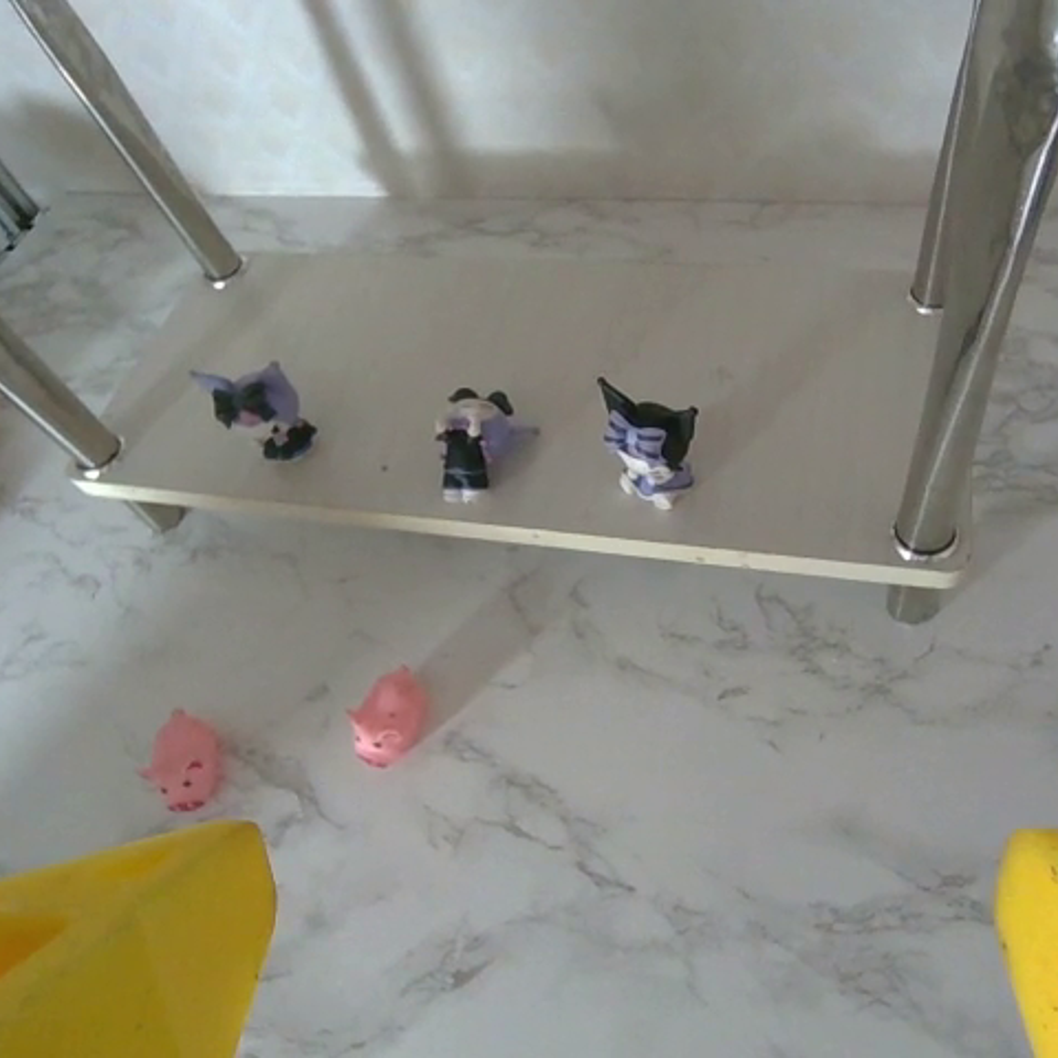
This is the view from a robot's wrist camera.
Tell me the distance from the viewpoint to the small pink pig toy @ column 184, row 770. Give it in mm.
431

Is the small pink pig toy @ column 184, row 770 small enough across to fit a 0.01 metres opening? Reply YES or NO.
NO.

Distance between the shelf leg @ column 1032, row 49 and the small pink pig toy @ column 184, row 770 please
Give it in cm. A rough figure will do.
46

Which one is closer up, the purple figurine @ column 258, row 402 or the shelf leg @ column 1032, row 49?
shelf leg

